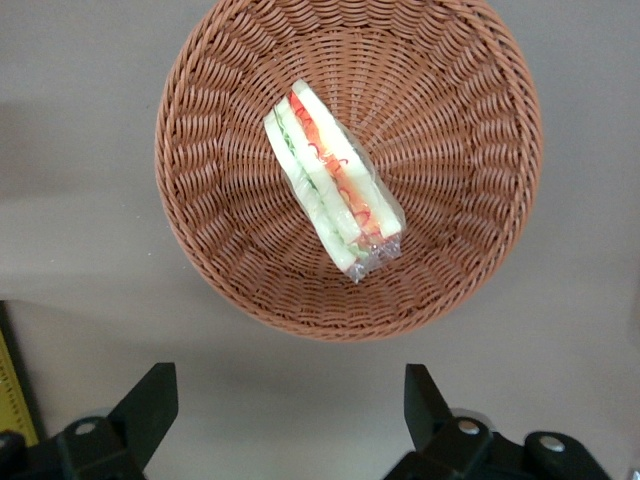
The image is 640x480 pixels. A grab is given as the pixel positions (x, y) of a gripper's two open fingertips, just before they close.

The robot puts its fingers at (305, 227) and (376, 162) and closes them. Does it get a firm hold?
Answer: Yes

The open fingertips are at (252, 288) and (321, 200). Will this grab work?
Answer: No

